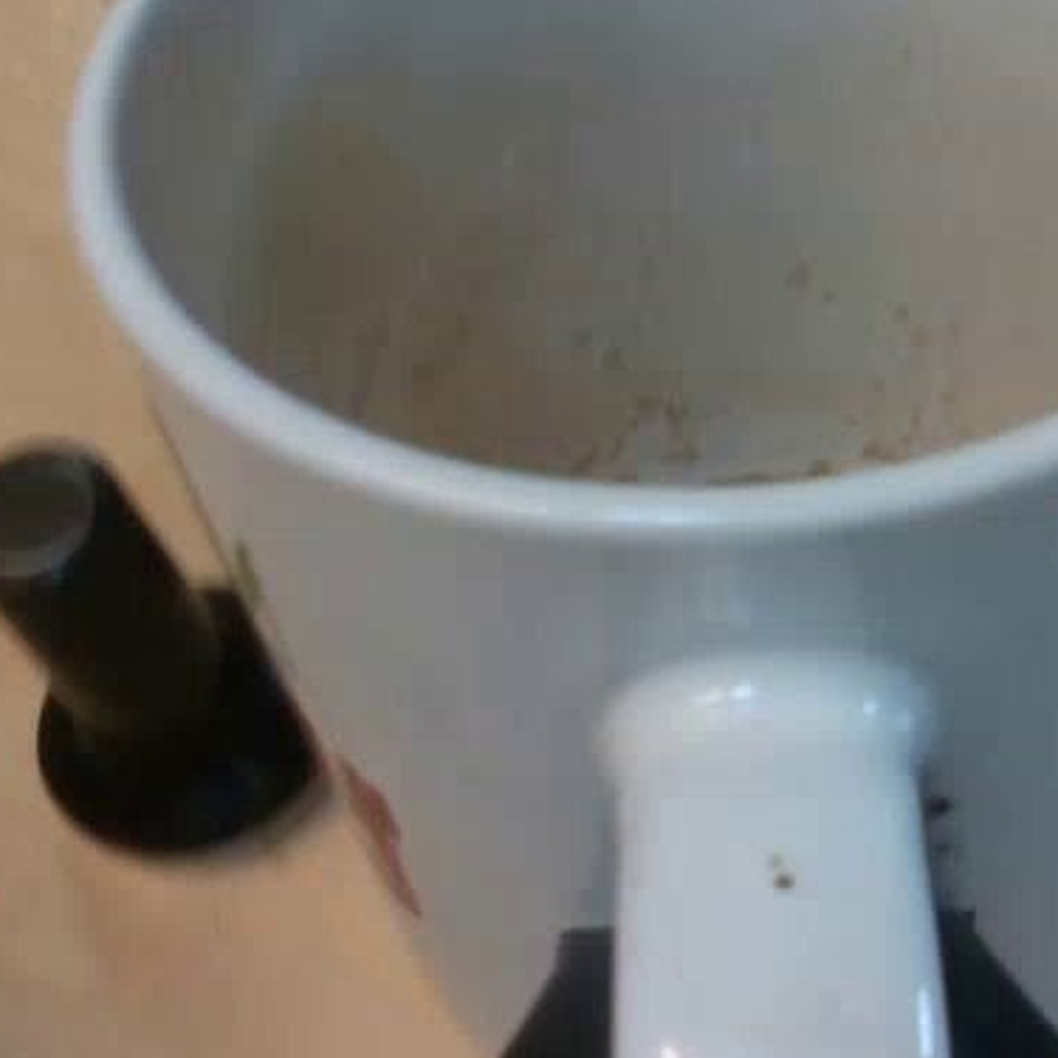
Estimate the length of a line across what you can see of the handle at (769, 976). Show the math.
True size ≈ 1.6 cm
Edge pixels: (615, 979), (936, 973)
Apparent size = √((936 - 615)² + (979 - 973)²) = 321 px
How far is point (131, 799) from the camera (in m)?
0.284
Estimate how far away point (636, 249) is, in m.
0.159
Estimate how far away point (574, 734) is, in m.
0.101
